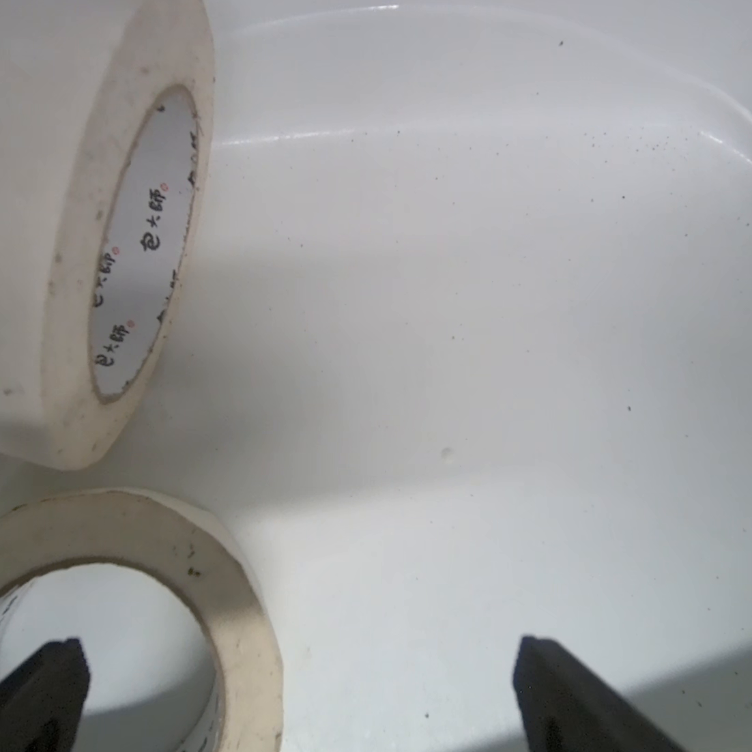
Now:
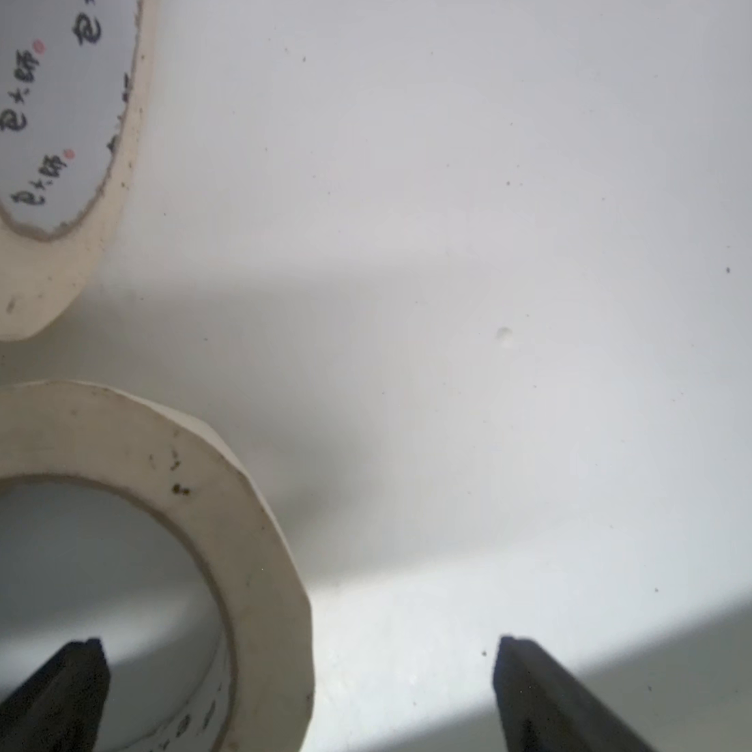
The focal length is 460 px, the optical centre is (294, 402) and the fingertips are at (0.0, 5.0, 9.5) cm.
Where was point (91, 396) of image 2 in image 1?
[136, 502]
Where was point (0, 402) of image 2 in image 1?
[75, 504]
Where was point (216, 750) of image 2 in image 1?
out of view
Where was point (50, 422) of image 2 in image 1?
[107, 519]
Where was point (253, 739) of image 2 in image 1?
out of view
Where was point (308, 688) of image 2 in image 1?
[278, 729]
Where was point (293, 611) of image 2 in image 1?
[270, 668]
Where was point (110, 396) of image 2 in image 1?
[149, 502]
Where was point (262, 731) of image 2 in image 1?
out of view
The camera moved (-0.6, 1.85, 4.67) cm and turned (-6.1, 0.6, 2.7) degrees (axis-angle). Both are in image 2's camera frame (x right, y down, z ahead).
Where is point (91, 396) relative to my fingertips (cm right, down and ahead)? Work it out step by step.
Same point in image 1: (136, 502)
Lens distortion: small, but non-square pixels can throw off triangulation
Depth by eye ~ 9.0 cm
Right of the camera = (x - centre x) * depth / focal length = (91 - 294) * 9.0 / 460 = -4.0 cm
Down from the camera = (y - centre y) * depth / focal length = (396 - 402) * 9.0 / 460 = -0.1 cm
From the fingertips = (right, down, depth) - fingertips = (-4.0, -0.1, 9.0) - (0.0, 5.0, 9.5) = (-4.0, -5.1, -0.5) cm
Between the fingers? no
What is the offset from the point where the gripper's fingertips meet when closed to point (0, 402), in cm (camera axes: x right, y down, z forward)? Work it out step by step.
Same point in image 1: (75, 504)
Lens distortion: small
Corrected for the turn = (75, 504) rotated by (6.1, -0.6, -2.7) degrees = (77, 464)
Parallax in x = 77 - 0 = 77 px
Pixels from centre = 77 - 294 = -217 px
Depth = (focal length * move right - pixels from centre * move ahead) / parallax = (460 * (-0.6) - (-217) * 4.67) / 77 = (-276 - (-1013.39)) / 77 = 737.39 / 77 = 9.6 cm
Right of the camera = (x - centre x) * depth / focal length = (0 - 294) * 9.6 / 460 = -6.1 cm
Down from the camera = (y - centre y) * depth / focal length = (402 - 402) * 9.6 / 460 = 0.0 cm
From the fingertips = (right, down, depth) - fingertips = (-6.1, 0.0, 9.6) - (0.0, 5.0, 9.5) = (-6.1, -5.0, 0.1) cm
Between the fingers? no
